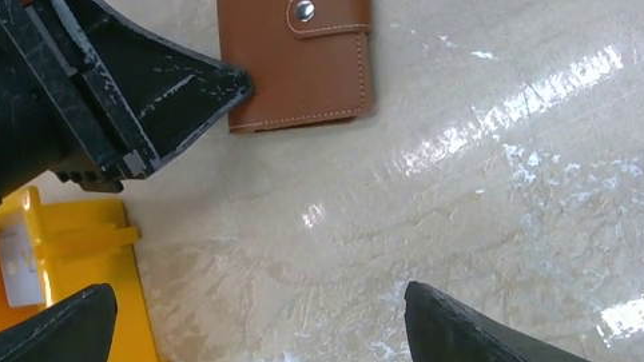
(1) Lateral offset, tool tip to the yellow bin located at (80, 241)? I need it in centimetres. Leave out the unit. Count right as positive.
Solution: -9.9
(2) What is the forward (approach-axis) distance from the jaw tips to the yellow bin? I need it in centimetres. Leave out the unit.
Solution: 10.0
